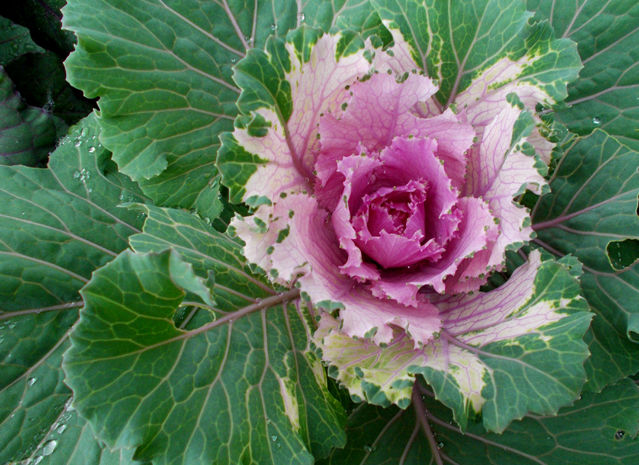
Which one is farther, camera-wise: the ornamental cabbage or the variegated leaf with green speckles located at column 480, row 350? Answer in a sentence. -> Ranking the ornamental cabbage and the variegated leaf with green speckles located at column 480, row 350 by depth, the farther comes out as the ornamental cabbage.
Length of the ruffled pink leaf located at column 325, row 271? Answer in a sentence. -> From one end to the other, the ruffled pink leaf located at column 325, row 271 is roughly 10.6 cm.
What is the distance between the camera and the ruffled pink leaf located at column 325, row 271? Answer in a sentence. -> The distance from the camera to the ruffled pink leaf located at column 325, row 271 is 28.2 cm.
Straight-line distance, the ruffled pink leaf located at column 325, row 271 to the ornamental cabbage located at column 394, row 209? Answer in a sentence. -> The vector from the ruffled pink leaf located at column 325, row 271 to the ornamental cabbage located at column 394, row 209 has a length of 5.9 cm.
